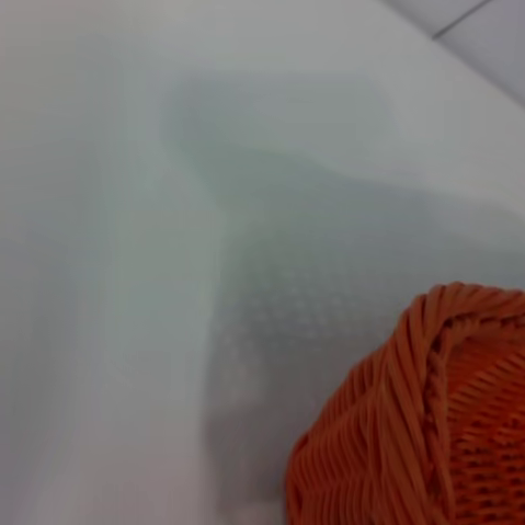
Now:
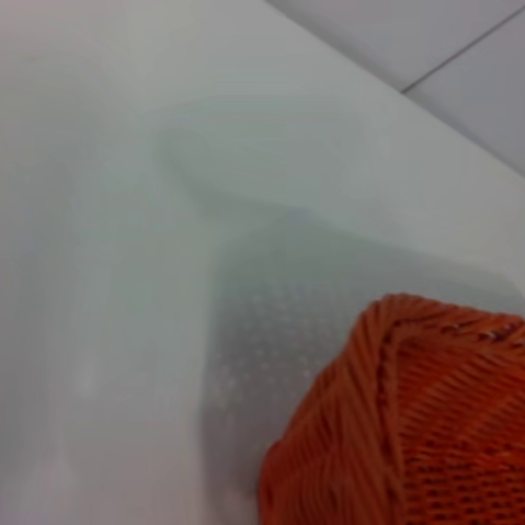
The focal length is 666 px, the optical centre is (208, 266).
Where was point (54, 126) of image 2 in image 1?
[78, 43]
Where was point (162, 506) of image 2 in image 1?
[183, 433]
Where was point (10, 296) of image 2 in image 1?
[31, 212]
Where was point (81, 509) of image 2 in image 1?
[101, 429]
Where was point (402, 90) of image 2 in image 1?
[435, 35]
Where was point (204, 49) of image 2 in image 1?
out of view
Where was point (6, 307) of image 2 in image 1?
[27, 223]
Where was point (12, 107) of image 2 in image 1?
[36, 20]
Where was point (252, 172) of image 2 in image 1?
[281, 106]
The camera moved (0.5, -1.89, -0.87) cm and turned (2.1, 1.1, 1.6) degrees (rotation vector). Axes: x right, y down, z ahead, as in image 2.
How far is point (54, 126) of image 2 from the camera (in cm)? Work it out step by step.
In image 1: (78, 43)
Lens distortion: small
Corrected for the turn = (78, 43) rotated by (-2.1, -1.1, -1.6) degrees = (60, 73)
Parallax in y = 73 − 126 = -53 px
Pixels from centre = 73 − 266 = -193 px
Depth = (focal length × move down − pixels from centre × move ahead) ÷ parallax = (666 × (-1.89) − (-193) × (-0.87)) ÷ (-53) = (-1258.74 − 167.91) ÷ (-53) = -1426.65 ÷ (-53) = 26.9 cm
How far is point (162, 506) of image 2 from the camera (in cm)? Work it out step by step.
In image 1: (183, 433)
Lens distortion: small
Corrected for the turn = (183, 433) rotated by (-2.1, -1.1, -1.6) degrees = (175, 460)
Parallax in y = 460 − 506 = -46 px
Pixels from centre = 460 − 266 = 194 px
Depth = (focal length × move down − pixels from centre × move ahead) ÷ parallax = (666 × (-1.89) − 194 × (-0.87)) ÷ (-46) = (-1258.74 − (-168.78)) ÷ (-46) = -1089.96 ÷ (-46) = 23.7 cm
